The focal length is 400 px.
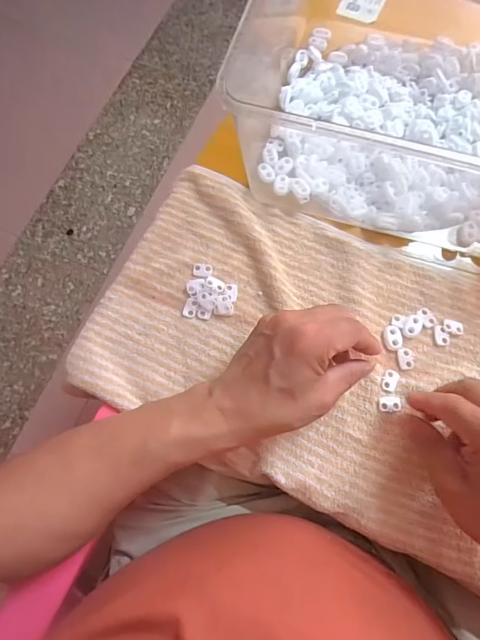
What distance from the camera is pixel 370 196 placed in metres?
0.397

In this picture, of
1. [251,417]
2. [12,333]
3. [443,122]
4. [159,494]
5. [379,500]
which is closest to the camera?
[251,417]

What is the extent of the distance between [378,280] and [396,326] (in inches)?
1.90

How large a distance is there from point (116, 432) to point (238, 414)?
3.60 inches

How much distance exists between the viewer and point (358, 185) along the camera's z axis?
1.328 feet

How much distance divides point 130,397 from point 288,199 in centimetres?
24.0

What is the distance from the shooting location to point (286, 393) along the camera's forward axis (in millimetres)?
264

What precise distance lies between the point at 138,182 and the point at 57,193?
20.7 centimetres

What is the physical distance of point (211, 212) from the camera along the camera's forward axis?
40.4 cm

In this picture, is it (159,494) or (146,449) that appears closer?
(146,449)

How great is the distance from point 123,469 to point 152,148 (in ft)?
3.112

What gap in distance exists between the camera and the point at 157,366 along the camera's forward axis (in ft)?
1.173

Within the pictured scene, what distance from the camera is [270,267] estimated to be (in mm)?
373

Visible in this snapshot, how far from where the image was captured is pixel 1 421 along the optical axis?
839 mm

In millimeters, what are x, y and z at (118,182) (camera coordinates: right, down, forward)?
(-311, -350, 1015)

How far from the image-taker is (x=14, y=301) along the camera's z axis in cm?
92.2

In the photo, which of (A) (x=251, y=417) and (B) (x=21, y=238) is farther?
(B) (x=21, y=238)

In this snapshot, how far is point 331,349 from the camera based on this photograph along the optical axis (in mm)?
268

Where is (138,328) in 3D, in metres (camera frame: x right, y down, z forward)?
(-0.094, 0.008, 0.368)

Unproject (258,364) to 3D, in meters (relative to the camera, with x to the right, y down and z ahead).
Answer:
(0.013, 0.031, 0.276)

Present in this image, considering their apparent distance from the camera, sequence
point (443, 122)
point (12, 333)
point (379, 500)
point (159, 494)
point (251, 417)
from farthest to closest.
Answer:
point (12, 333)
point (443, 122)
point (159, 494)
point (379, 500)
point (251, 417)

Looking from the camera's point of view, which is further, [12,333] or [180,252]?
[12,333]

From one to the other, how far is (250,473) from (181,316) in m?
0.151
